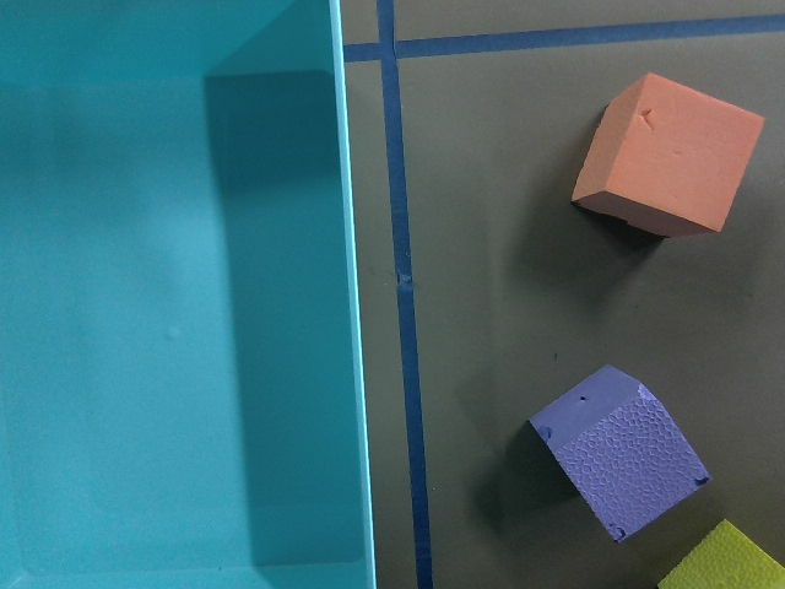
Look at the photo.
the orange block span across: 8.0 centimetres
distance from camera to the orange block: 28.1 centimetres
